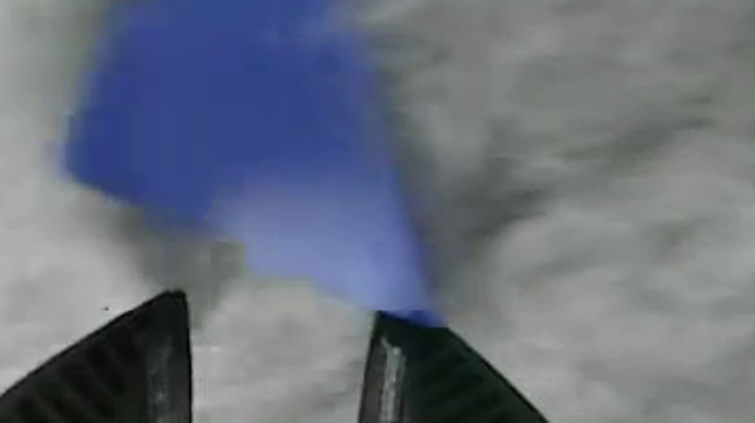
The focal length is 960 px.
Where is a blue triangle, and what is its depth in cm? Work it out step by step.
Pixel: (228, 120)
Endpoints: (87, 92), (349, 26)
Apparent size = sqrt((349 - 87)^2 + (92 - 26)^2) = 270 px
True size ≈ 3.0 cm
Distance = focal length * true size / apparent size = 960 * 3.0 / 270 = 10.7 cm
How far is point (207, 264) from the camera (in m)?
0.119
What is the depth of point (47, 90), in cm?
10.7
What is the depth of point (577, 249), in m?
0.116
